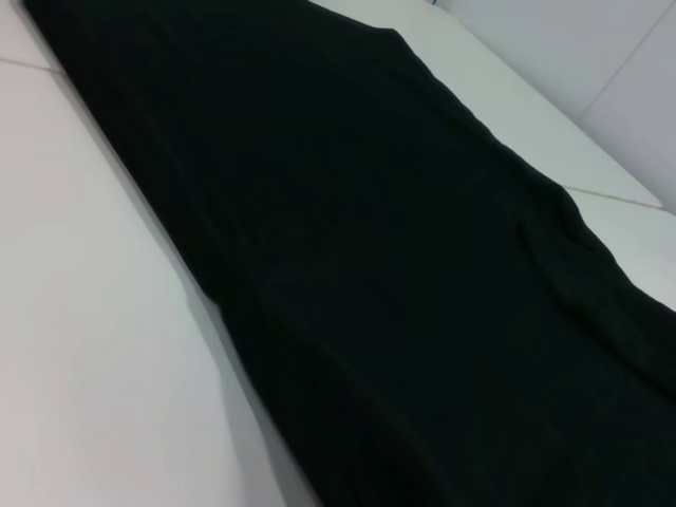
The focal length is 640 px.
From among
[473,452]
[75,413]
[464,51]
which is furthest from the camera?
[464,51]

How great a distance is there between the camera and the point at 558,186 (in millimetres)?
625

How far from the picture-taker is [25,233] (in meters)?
0.27

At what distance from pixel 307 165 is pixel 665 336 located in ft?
1.02

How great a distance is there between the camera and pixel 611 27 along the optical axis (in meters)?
1.03

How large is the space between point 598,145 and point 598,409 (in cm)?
76.9

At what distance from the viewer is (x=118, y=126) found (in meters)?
0.35

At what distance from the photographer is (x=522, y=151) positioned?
766 mm

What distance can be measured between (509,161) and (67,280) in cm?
49.4

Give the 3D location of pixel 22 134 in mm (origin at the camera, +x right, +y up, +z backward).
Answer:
(-149, 59, -314)

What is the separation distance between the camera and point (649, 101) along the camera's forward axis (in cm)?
98.7

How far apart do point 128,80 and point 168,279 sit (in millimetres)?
159

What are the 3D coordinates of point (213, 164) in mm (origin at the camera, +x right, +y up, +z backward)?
(-66, 53, -366)

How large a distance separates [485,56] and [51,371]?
101.5 cm

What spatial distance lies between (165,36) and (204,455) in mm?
339

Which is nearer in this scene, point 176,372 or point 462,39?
point 176,372

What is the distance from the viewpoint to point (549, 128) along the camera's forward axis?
938 millimetres

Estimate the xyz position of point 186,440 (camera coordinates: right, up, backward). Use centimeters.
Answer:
(-5.1, -6.5, -22.9)

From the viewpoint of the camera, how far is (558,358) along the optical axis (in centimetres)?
40.2

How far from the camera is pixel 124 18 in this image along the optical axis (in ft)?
1.48

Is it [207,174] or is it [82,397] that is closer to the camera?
[82,397]

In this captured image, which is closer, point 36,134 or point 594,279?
point 36,134

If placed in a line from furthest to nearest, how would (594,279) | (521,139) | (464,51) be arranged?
(464,51) > (521,139) > (594,279)
